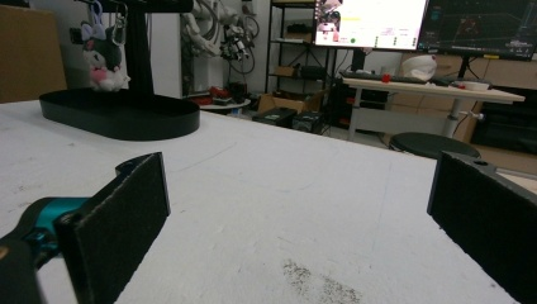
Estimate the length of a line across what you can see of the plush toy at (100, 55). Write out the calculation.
Physical size ≈ 6.0 cm
Endpoints: (86, 59), (120, 51)
Size in pixels = √((120 − 86)² + (59 − 51)²) = 35 px
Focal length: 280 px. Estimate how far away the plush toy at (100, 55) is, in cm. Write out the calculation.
Depth = focal length × physical size ÷ size in pixels = 280 × 6.0 ÷ 35 = 48.0 cm
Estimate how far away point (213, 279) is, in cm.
16.6
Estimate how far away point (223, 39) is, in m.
3.072
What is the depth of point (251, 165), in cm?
32.5
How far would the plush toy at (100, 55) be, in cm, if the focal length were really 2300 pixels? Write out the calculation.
Depth = focal length × physical size ÷ size in pixels = 2300 × 6.0 ÷ 35 = 394.3 cm
